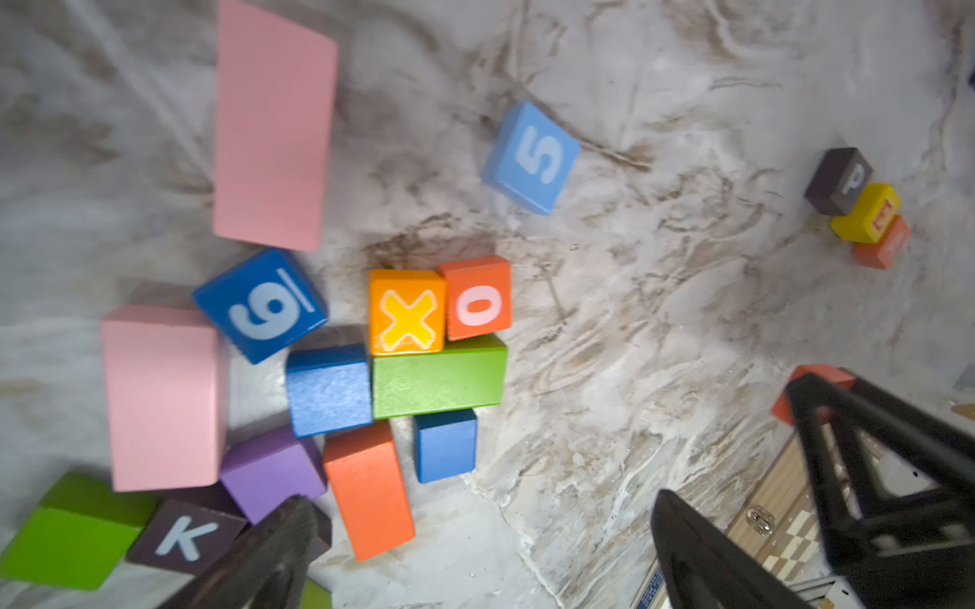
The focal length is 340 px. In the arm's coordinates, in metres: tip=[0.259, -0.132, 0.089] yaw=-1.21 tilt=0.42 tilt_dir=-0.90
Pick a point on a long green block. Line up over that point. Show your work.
Long green block: pixel (455, 379)
Where the gripper would land: (425, 395)
Error right in the picture ~ 0.013 m
Error up in the picture ~ 0.005 m
Picture right, in the arm's axes = (cos(yaw), sin(yaw)) = (cos(-1.21), sin(-1.21)) = (0.353, -0.936)
Picture up, in the arm's axes = (-sin(yaw), cos(yaw)) = (0.936, 0.353)
Move = error right * picture right + error up * picture up = 0.013 * (0.353, -0.936) + 0.005 * (0.936, 0.353) = (0.009, -0.010) m
Goal = tip + move = (0.259, -0.132) + (0.009, -0.010) = (0.268, -0.142) m
Length of the move = sqrt(0.009**2 + (-0.010)**2) = 0.013 m
Lined up before the move (within 0.02 m)? 0.013 < 0.02, so yes
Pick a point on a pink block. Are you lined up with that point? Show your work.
Pink block: pixel (279, 60)
Where the gripper would land: (425, 395)
Error right in the picture ~ -0.036 m
Error up in the picture ~ 0.112 m
Picture right, in the arm's axes = (cos(yaw), sin(yaw)) = (cos(-1.21), sin(-1.21)) = (0.353, -0.936)
Picture up, in the arm's axes = (-sin(yaw), cos(yaw)) = (0.936, 0.353)
Move = error right * picture right + error up * picture up = -0.036 * (0.353, -0.936) + 0.112 * (0.936, 0.353) = (0.092, 0.073) m
Goal = tip + move = (0.259, -0.132) + (0.092, 0.073) = (0.351, -0.059) m
Length of the move = sqrt(0.092**2 + 0.073**2) = 0.117 m
Lined up (within 0.02 m)? 0.117 >= 0.02, so no
